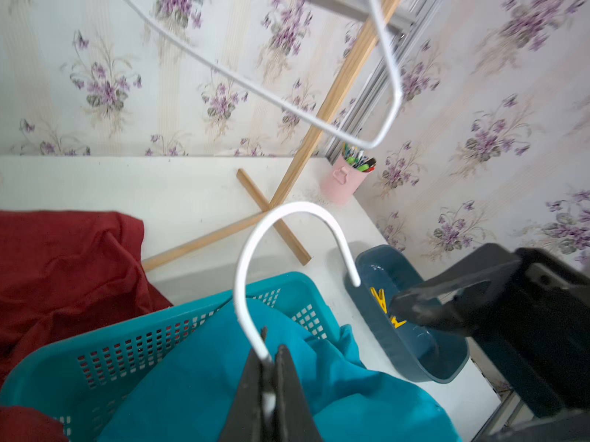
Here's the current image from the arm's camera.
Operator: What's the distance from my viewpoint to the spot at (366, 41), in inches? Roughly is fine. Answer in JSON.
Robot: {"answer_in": 14}
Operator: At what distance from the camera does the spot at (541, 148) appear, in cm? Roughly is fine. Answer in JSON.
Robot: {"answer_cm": 53}
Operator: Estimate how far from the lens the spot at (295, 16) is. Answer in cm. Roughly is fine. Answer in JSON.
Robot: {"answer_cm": 52}
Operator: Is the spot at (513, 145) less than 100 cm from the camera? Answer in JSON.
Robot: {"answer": true}
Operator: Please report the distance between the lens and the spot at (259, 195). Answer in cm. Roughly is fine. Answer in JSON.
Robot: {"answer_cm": 58}
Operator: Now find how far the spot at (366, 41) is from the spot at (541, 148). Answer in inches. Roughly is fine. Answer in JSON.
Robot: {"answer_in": 17}
